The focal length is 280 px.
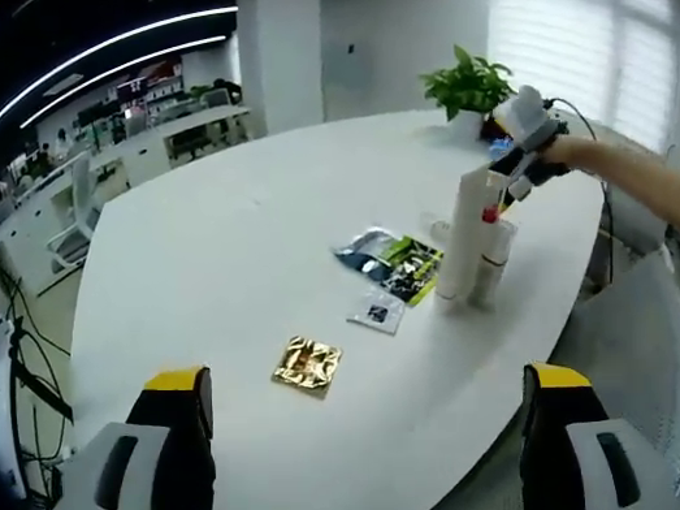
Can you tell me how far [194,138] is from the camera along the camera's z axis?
9.265 feet

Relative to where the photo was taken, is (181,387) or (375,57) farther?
(375,57)

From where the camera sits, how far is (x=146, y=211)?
631 mm

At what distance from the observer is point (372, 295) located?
14.16 inches

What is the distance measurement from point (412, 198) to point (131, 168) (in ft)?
7.258

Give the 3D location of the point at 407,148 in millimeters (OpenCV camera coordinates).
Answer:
(217, -346, 834)

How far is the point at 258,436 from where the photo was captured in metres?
0.223

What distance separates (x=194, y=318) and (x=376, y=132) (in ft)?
3.118

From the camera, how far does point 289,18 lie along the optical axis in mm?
1937

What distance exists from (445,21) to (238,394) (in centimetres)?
290.7

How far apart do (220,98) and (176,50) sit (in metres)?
2.507

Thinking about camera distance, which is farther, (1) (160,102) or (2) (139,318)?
(1) (160,102)

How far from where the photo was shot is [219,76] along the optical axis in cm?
460.0

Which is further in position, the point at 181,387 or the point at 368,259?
the point at 368,259

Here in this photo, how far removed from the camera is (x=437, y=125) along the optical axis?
1117 millimetres

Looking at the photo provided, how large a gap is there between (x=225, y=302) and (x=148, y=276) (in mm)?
199

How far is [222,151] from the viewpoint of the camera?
967 mm

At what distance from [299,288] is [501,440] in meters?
0.321

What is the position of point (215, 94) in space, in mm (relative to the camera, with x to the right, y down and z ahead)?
(-1852, -2299, 3202)

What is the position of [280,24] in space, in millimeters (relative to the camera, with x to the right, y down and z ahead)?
(-631, -2225, 1929)

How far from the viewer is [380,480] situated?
18.4 centimetres

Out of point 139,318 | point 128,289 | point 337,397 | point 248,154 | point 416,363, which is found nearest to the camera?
point 337,397

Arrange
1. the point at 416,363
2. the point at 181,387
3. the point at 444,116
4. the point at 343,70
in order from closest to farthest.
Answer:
the point at 181,387, the point at 416,363, the point at 444,116, the point at 343,70
